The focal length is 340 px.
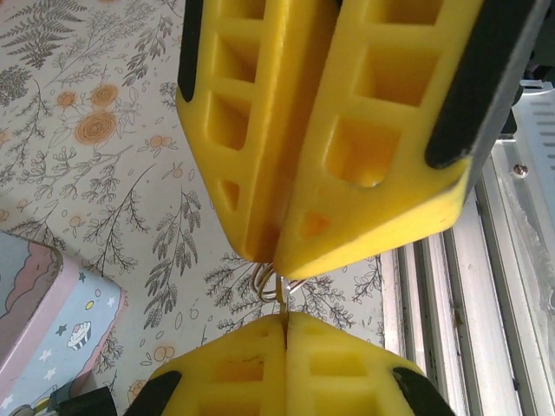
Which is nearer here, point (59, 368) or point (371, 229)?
point (371, 229)

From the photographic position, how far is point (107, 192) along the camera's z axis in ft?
0.918

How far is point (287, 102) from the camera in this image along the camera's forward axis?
2.58 inches

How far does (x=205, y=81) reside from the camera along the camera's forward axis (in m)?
0.070

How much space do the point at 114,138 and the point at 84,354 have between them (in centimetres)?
18.6

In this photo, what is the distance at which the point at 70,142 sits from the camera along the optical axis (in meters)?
0.307

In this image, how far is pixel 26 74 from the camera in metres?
0.355

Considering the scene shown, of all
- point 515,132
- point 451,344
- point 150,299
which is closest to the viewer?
point 451,344

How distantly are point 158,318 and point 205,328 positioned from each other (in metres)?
0.034

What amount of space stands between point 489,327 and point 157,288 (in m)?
0.225

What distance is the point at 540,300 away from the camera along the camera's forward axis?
22.1cm

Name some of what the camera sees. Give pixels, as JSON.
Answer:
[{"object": "key", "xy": [282, 299]}]

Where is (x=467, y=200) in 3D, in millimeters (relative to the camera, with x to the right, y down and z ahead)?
(142, -6, 254)

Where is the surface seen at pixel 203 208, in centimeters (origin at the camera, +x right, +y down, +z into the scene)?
(-6.1, 0.0, 26.7)

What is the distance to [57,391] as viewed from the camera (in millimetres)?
194

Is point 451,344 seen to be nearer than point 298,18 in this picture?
No

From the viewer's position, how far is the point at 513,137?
0.904 ft

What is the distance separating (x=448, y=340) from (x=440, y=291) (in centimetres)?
3.1
